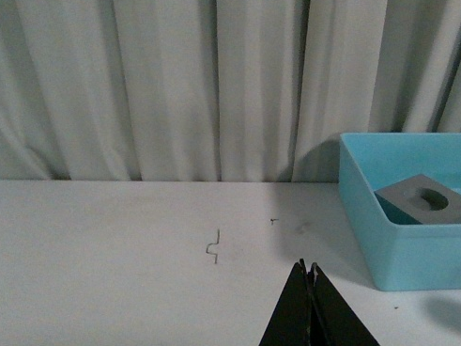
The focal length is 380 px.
Which way should I jog the tool to line it up with the blue box @ x=447, y=256, left or right? Right
Tell me the along-axis distance from the gripper's tips to the blue box @ x=447, y=256. (in centimetres) 23.4 cm
How big is the sideways gap from the hand to the recessed cube @ x=418, y=199, and which way? (in centimetres) 18.9 cm right
Approach-axis distance from fingertips to the recessed cube @ x=418, y=199, please. (in centimetres) 33.0 cm
